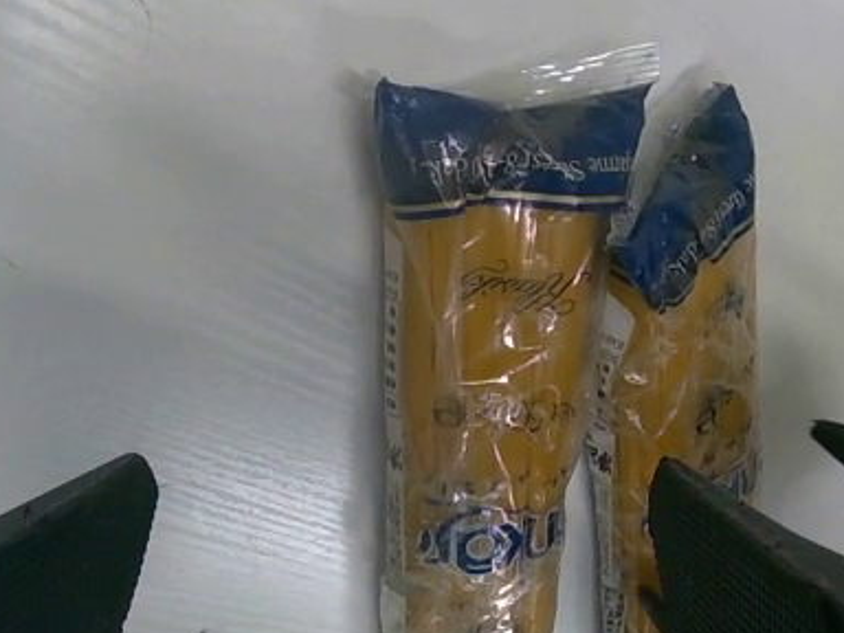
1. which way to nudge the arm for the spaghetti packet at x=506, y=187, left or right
right
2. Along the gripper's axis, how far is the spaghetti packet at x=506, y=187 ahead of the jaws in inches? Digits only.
3.5
